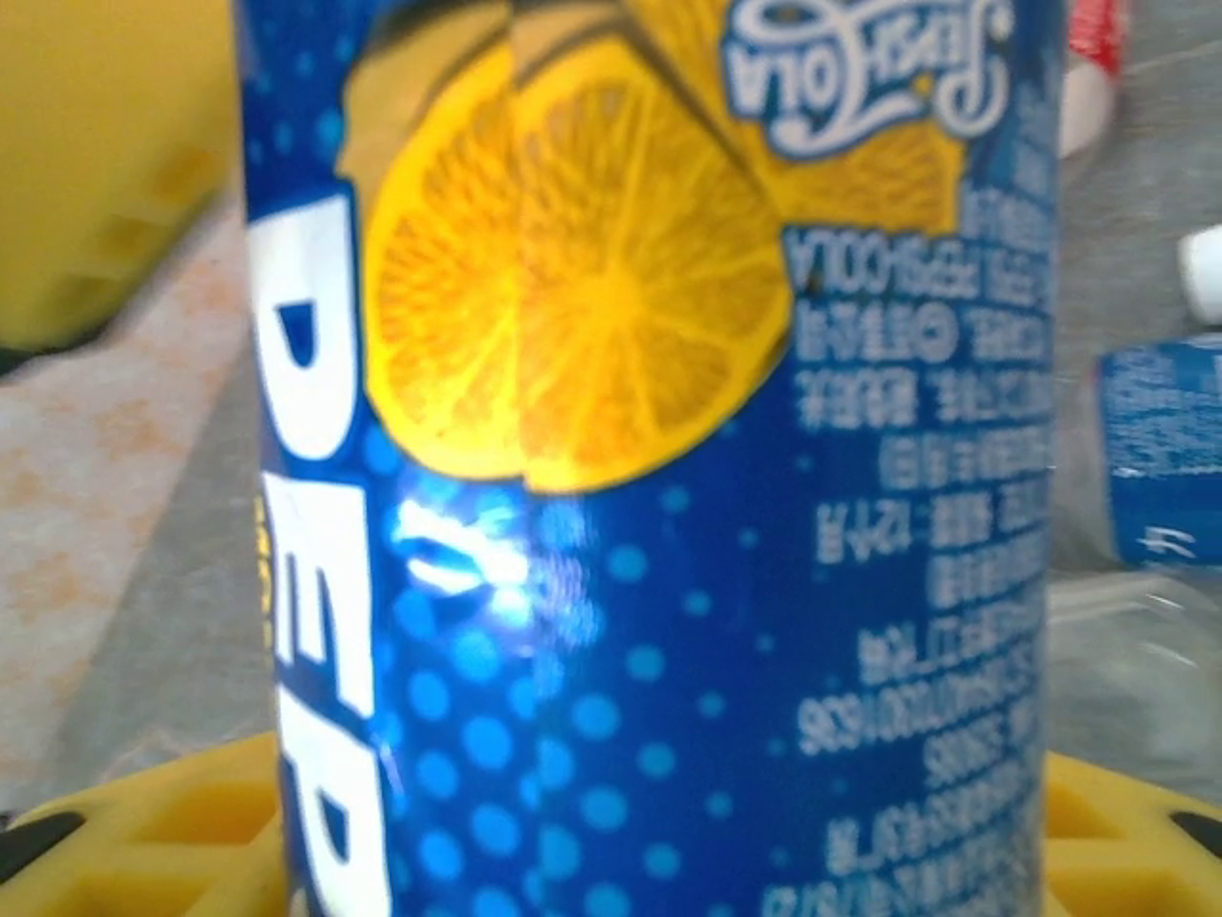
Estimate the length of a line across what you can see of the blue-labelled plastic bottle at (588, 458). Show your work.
True size: about 6.0 cm
Edge pixels: (262, 458), (1051, 458)
Apparent size = 1051 - 262 = 789 px
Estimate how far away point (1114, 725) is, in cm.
21.7
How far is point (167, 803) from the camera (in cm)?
6.4
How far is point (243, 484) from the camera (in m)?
0.557
